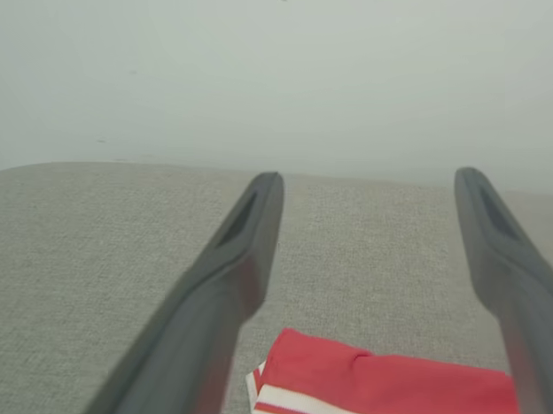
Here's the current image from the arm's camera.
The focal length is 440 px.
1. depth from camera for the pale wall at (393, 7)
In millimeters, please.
526 millimeters
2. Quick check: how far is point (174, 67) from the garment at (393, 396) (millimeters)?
536 millimeters
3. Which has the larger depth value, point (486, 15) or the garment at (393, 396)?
Point (486, 15)
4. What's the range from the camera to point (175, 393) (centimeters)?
6.8 centimeters
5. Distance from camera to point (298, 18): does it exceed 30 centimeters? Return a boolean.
True
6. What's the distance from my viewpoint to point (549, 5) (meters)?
0.477 meters
